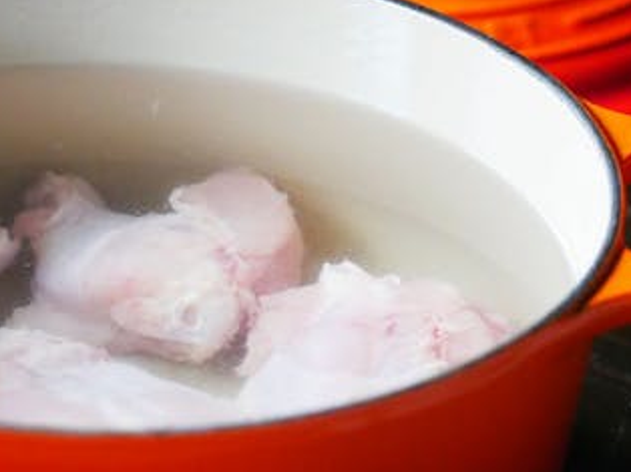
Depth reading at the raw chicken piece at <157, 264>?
Close to 27.3 in.
